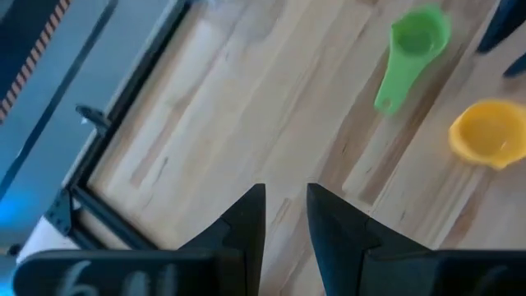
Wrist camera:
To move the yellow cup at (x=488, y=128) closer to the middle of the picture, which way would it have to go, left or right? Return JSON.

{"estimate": "left"}

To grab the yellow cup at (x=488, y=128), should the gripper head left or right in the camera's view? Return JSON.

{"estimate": "right"}

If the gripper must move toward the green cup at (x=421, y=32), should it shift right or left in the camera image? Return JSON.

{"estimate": "right"}

